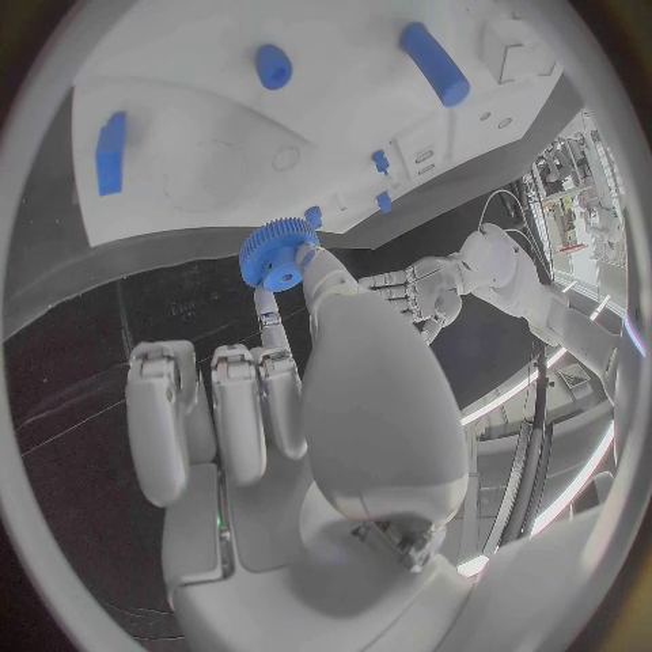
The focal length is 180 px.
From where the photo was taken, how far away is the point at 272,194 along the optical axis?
0.160m

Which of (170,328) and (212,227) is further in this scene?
(170,328)

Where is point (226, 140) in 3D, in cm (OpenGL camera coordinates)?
(-5.8, 9.2, -8.2)

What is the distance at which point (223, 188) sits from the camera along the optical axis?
0.391 feet

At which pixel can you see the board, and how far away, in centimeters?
[177,192], 9.4 centimeters

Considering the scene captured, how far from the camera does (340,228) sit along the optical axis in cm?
34.9

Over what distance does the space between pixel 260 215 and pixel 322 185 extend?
0.074m

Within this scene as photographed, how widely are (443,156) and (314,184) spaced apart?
18.6cm

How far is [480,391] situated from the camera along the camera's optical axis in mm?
908

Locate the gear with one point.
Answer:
[277, 251]

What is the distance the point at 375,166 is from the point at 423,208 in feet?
1.134

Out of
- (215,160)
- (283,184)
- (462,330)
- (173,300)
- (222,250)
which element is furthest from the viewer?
(462,330)

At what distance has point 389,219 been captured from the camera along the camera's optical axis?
0.415 meters

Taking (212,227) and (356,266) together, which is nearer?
(212,227)

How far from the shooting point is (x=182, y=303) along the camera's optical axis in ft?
1.780

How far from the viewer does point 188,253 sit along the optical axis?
17.7cm

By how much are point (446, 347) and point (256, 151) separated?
117.8 centimetres

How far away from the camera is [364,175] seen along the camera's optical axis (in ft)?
0.630

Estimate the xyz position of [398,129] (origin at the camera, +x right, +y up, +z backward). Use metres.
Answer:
(0.075, 0.150, -0.127)
